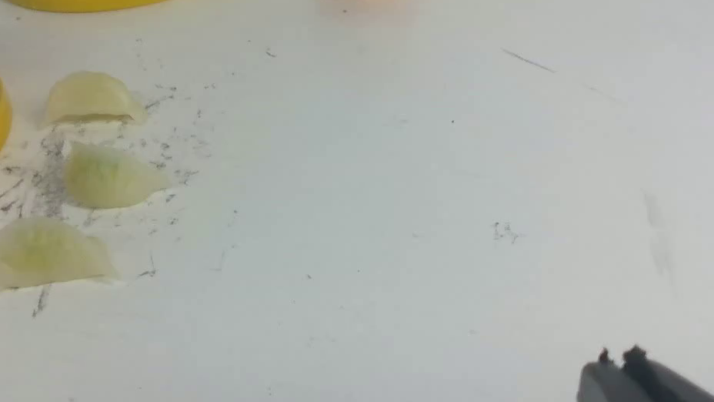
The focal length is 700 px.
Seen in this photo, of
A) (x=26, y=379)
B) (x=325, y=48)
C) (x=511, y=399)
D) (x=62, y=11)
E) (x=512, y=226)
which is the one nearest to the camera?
(x=511, y=399)

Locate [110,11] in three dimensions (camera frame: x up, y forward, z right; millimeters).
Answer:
(140, 530, -184)

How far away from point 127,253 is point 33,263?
1.58 inches

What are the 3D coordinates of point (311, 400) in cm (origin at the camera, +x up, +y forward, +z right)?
(-7.4, 25.5, -1.7)

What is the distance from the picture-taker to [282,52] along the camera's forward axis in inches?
18.08

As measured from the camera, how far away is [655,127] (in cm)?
36.2

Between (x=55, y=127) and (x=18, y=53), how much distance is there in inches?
4.40

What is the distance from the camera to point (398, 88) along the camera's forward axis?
41.4 centimetres

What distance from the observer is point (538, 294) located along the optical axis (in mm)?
285

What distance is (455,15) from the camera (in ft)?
1.564

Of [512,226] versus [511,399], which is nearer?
[511,399]

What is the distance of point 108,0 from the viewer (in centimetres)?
52.3

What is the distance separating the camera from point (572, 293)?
283 millimetres

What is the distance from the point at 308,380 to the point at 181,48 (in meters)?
0.293

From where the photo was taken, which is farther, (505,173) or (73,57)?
(73,57)

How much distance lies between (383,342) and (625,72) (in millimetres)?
231

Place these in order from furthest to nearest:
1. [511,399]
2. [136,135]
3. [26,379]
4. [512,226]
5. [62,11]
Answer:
1. [62,11]
2. [136,135]
3. [512,226]
4. [26,379]
5. [511,399]

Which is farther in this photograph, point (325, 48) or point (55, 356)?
point (325, 48)

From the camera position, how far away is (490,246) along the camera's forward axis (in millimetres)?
308

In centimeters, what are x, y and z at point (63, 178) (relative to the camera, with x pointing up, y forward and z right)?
(1.2, 37.6, -15.8)

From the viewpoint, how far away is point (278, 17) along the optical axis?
49.9cm

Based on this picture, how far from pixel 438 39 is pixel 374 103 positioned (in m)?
0.080

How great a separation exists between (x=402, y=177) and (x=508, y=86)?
0.098m
